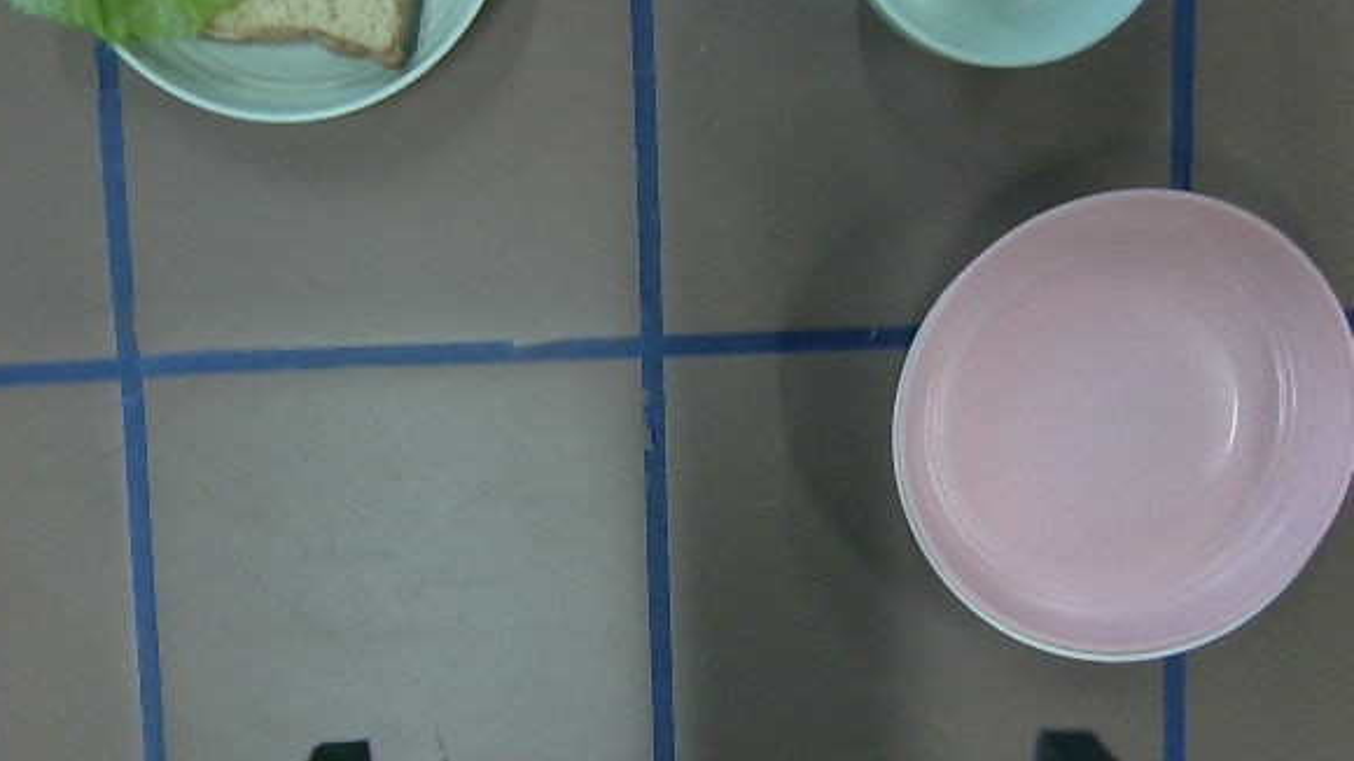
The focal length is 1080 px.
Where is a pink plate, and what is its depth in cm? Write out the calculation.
Position in the image: (1124, 426)
Endpoints: (1124, 192), (1124, 659)
Apparent span = 659 - 192 = 467 px
Real span ≈ 20.6 cm
Depth = focal length * real span / apparent span = 1080 * 20.6 / 467 = 47.6 cm
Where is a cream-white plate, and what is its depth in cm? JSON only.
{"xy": [276, 82], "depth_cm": 48.5}
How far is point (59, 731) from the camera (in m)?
0.517
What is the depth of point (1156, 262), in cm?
48.1
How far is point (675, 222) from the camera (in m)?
0.496
